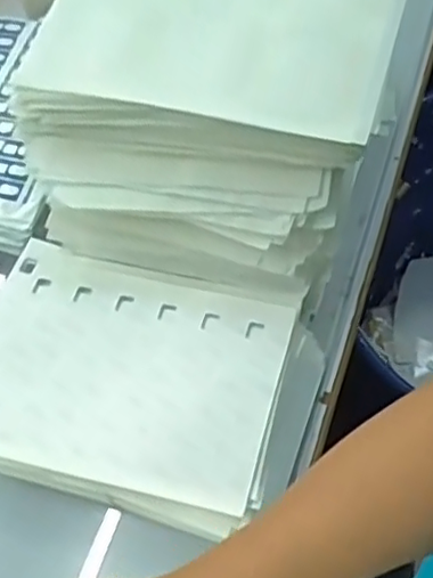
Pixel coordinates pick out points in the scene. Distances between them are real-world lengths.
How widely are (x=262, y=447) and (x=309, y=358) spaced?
107mm

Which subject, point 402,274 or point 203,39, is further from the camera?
point 402,274

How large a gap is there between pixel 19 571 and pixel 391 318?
2.890ft

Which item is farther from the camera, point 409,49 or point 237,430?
point 409,49

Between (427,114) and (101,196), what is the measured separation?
618mm

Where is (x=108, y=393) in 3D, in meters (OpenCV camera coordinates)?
(-0.083, 0.082, 0.556)

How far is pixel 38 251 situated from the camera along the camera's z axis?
0.634 meters

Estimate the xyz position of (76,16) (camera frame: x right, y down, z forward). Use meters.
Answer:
(-0.119, -0.234, 0.632)

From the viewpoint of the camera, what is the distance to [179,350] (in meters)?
0.567

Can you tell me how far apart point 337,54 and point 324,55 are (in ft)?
0.041

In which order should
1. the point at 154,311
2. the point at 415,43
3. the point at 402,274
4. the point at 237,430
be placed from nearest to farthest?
the point at 237,430
the point at 154,311
the point at 415,43
the point at 402,274

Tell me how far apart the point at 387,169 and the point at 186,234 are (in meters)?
0.232

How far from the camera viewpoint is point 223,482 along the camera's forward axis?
1.660ft

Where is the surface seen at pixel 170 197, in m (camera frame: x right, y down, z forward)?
(-0.035, -0.070, 0.557)

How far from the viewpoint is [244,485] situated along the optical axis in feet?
1.649

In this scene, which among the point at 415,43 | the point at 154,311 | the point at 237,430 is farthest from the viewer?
the point at 415,43

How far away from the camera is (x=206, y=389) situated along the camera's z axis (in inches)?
21.55

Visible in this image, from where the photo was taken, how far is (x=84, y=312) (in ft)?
1.942

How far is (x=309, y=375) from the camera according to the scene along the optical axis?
59.4cm

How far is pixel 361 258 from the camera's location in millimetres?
670

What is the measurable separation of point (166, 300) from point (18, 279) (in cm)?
12.9

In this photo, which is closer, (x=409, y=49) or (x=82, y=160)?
(x=82, y=160)

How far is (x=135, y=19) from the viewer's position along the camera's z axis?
62.0 centimetres
